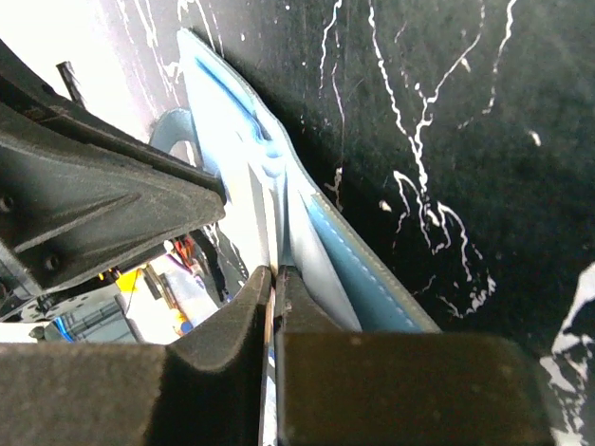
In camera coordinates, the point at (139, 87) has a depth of 26.0cm.
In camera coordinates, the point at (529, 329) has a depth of 8.4cm.
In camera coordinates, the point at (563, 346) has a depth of 7.9cm.
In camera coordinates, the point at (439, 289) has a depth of 10.2cm.
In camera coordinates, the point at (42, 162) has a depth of 14.3cm.
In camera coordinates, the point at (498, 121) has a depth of 6.8cm.
